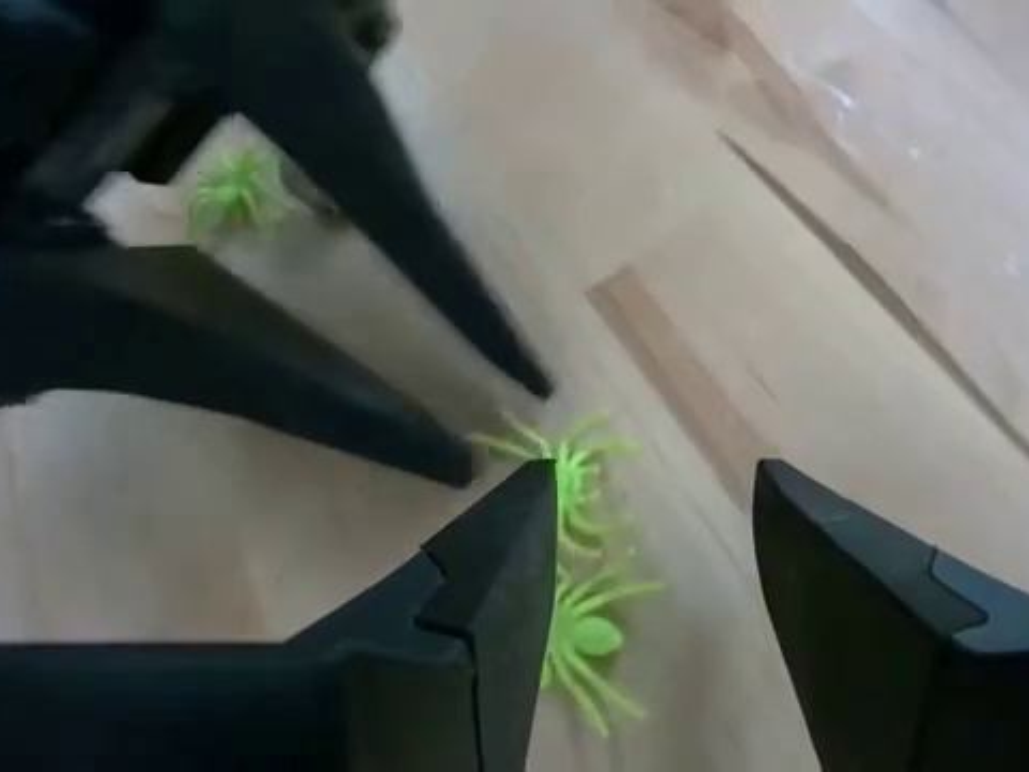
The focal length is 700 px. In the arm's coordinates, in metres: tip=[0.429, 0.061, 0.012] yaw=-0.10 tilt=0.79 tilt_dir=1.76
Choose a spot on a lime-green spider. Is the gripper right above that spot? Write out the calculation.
Lime-green spider: at (588, 635)
Where the gripper would land: (688, 520)
Offset right in the picture ≈ -0.018 m
Offset up in the picture ≈ -0.019 m
Picture right, in the arm's axes = (cos(yaw), sin(yaw)) = (cos(-0.10), sin(-0.10)) = (0.995, -0.100)
Picture up, in the arm's axes = (-sin(yaw), cos(yaw)) = (0.100, 0.995)
Move = offset right * picture right + offset up * picture up = -0.018 * (0.995, -0.100) + (-0.019) * (0.100, 0.995) = (-0.020, -0.017) m
Goal = tip + move = (0.429, 0.061) + (-0.020, -0.017) = (0.409, 0.044) m
Distance to move = sqrt((-0.020)^2 + (-0.017)^2) = 0.026 m
Lined up (within 0.02 m)? 0.026 >= 0.02, so no
